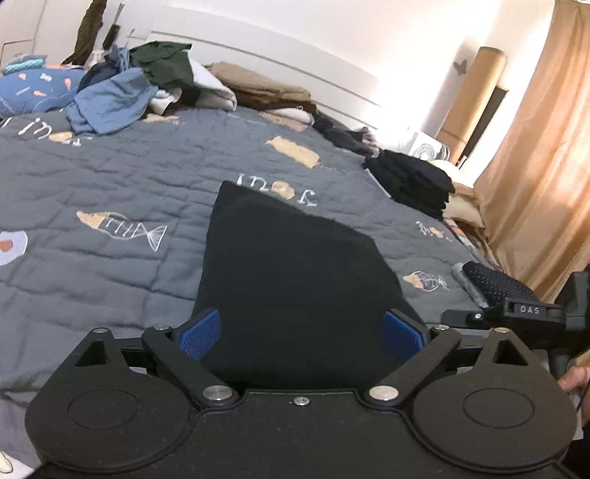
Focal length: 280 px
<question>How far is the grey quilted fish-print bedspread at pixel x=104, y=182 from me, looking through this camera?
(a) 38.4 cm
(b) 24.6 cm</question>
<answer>a</answer>
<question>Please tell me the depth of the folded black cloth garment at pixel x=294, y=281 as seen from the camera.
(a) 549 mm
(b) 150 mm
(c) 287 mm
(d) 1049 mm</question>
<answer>c</answer>
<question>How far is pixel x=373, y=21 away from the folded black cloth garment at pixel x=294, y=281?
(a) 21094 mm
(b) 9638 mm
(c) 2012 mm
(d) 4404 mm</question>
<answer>c</answer>
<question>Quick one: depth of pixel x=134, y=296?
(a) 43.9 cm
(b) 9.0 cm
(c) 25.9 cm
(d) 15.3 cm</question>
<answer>c</answer>
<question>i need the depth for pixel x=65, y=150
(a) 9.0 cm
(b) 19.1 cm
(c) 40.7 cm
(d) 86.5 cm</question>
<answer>c</answer>
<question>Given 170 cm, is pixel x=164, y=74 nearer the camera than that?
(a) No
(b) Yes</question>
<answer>b</answer>
